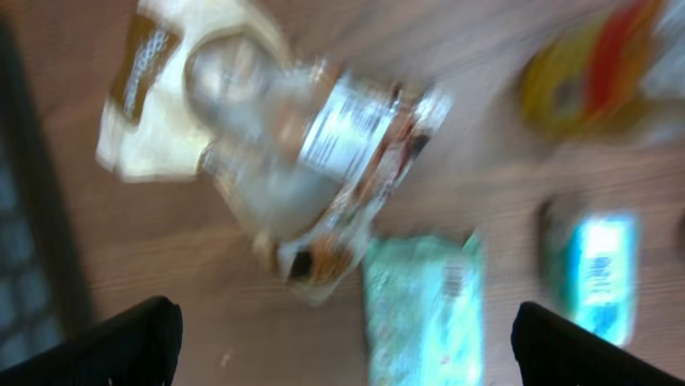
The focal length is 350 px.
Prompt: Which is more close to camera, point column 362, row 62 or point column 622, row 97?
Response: point column 622, row 97

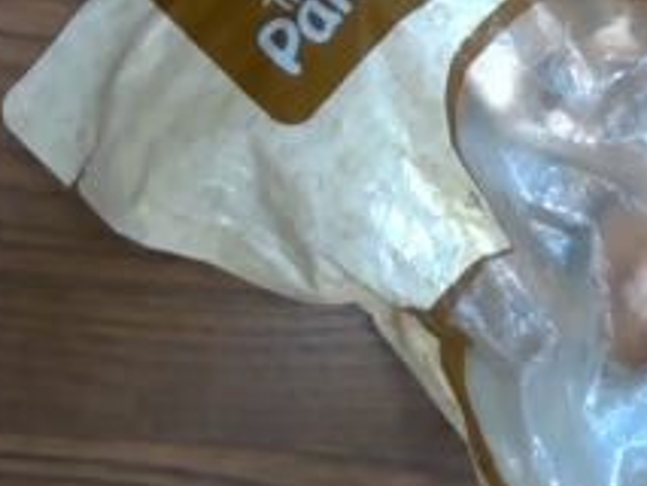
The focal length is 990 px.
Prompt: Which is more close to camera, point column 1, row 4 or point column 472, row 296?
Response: point column 472, row 296

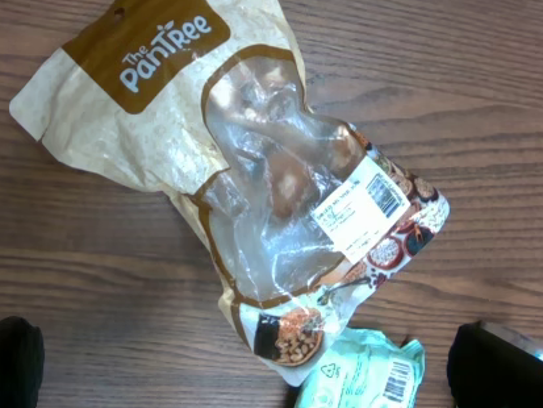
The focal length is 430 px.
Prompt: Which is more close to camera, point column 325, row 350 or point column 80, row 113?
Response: point column 80, row 113

